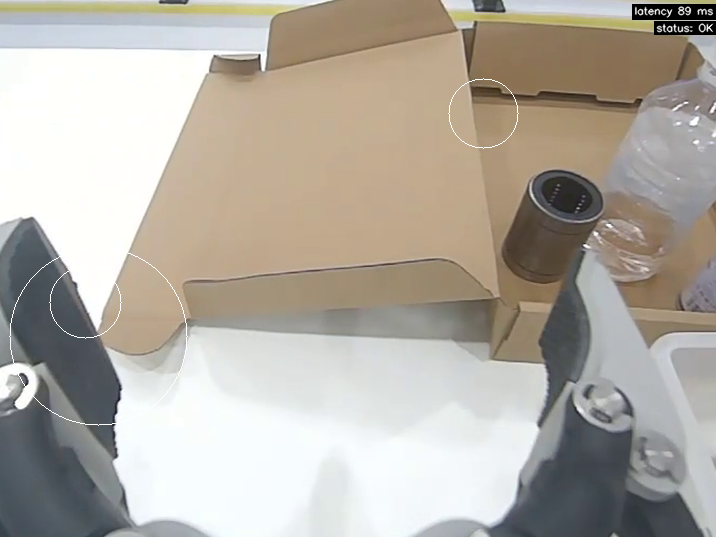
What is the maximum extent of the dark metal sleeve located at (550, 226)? about 8.2 cm
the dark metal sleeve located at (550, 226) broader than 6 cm nope
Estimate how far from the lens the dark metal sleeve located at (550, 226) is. about 33.6 cm
